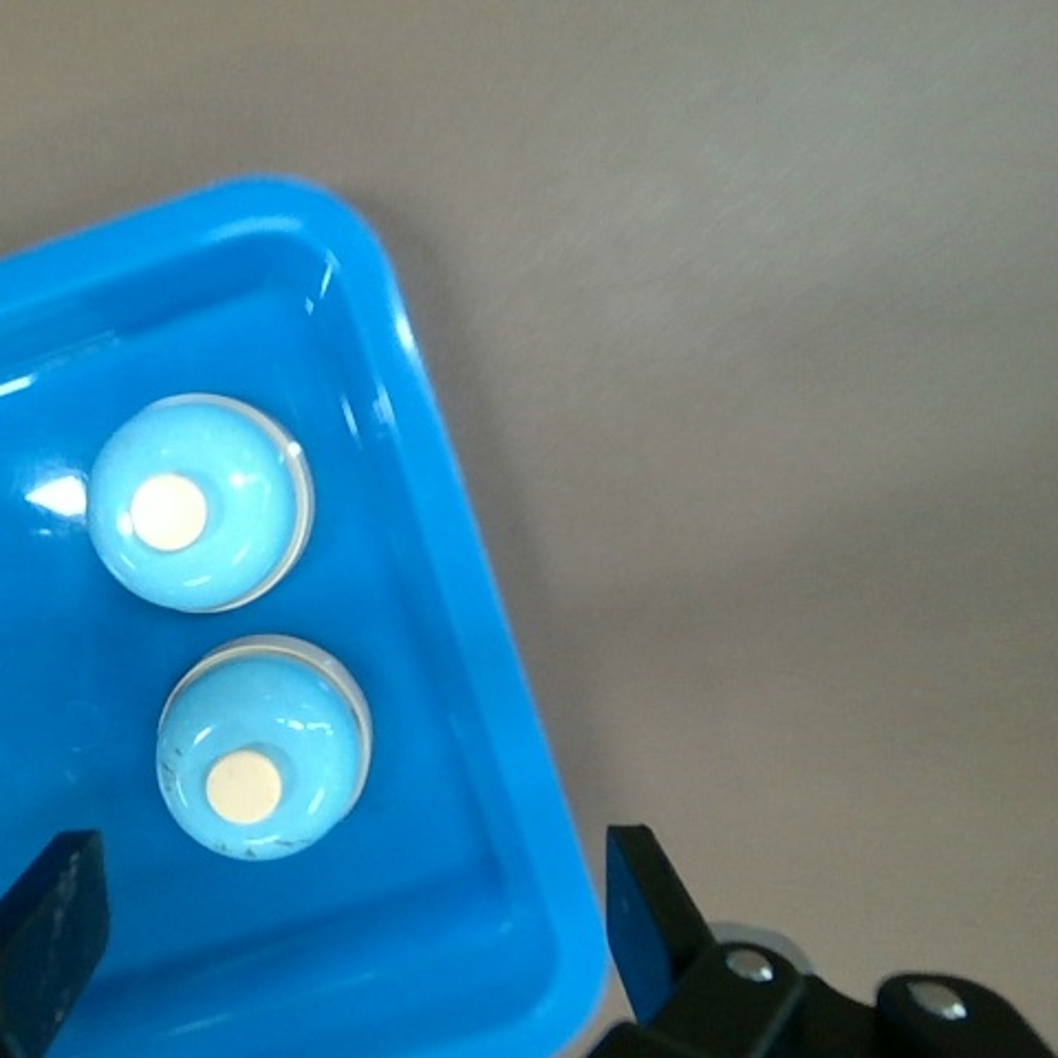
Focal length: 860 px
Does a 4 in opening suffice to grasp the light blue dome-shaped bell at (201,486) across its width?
Yes
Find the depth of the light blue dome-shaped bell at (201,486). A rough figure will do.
22 cm
